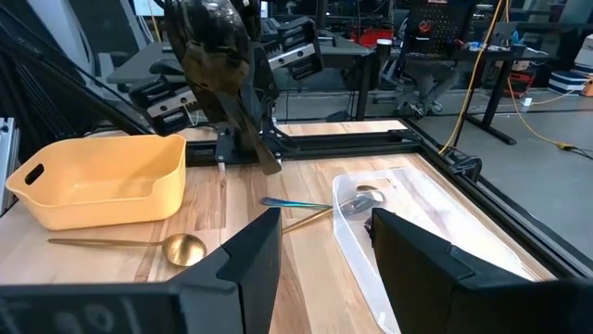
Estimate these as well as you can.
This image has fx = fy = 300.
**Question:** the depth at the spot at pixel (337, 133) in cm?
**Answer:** about 71.5cm

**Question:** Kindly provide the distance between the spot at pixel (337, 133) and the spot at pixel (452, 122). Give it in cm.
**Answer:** about 287.0cm

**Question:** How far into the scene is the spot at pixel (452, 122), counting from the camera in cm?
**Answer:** about 313.7cm

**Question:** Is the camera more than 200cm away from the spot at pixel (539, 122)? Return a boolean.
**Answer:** true

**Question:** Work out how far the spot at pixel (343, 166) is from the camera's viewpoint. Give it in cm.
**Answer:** about 59.7cm

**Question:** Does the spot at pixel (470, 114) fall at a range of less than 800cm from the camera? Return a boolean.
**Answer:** true

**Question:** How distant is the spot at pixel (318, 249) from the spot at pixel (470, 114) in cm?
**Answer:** about 342.4cm

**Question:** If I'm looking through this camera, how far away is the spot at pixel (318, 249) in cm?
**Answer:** about 40.4cm

